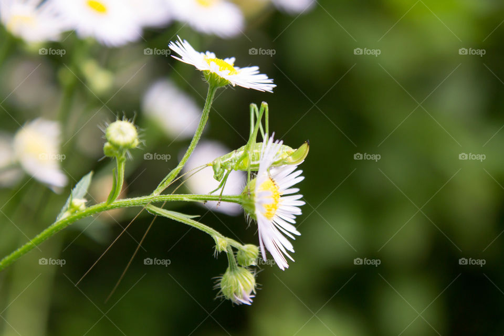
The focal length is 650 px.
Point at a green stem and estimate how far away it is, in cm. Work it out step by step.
Position in the image: (192, 144)
Edges: (156, 195), (216, 87)
Apparent span = sqrt((216 - 156)^2 + (195 - 87)^2) = 124 px
Actual span: about 1.6 cm
Distance = focal length * actual span / apparent span = 650 * 1.6 / 124 = 8.4 cm
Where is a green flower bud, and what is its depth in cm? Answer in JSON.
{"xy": [238, 285], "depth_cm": 9.1}
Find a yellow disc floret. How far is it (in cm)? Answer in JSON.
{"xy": [273, 197], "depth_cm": 8.7}
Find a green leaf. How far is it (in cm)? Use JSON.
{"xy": [77, 192], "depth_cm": 8.4}
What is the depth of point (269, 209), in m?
0.09
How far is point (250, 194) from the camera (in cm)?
8.5
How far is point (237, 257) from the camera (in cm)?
8.9
